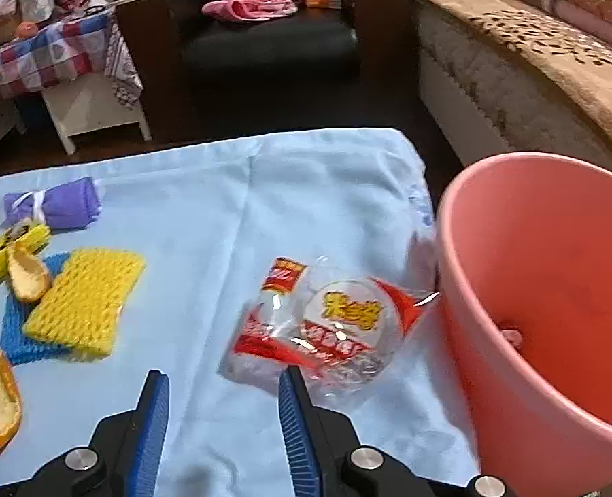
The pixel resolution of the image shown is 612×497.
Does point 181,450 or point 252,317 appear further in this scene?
point 252,317

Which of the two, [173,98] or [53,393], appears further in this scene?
[173,98]

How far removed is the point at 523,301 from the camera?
34.2 cm

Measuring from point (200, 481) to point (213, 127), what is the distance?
1.36m

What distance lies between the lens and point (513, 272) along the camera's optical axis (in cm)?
32.6

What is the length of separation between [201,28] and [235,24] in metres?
0.13

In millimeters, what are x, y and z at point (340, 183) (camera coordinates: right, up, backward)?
(26, 48, -306)

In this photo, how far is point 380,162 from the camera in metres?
0.31

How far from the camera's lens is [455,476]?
0.15 metres

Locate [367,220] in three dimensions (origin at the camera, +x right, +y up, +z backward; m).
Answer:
(0.041, 0.019, -0.278)

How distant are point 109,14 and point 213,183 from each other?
3.944ft

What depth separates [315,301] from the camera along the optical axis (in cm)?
20.3

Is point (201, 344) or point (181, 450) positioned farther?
point (201, 344)

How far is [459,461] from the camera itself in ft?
0.50

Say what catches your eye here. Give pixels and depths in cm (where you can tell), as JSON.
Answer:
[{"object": "bed", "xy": [595, 48]}, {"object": "orange peel", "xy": [1, 403], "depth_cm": 17.5}, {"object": "pink bin", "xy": [588, 313]}]

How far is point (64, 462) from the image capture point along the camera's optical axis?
0.214ft

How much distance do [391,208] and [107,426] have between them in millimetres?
233

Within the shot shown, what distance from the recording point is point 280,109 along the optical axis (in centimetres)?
133.2
